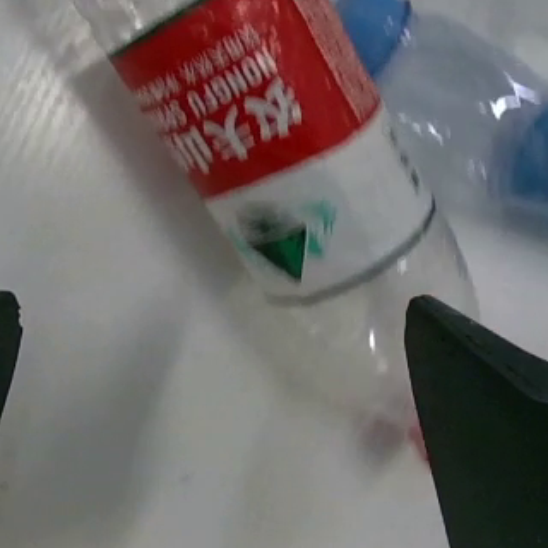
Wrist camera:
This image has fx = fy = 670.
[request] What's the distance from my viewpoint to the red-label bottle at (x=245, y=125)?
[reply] 176 mm
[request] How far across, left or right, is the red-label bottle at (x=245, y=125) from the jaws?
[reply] Right 8 mm
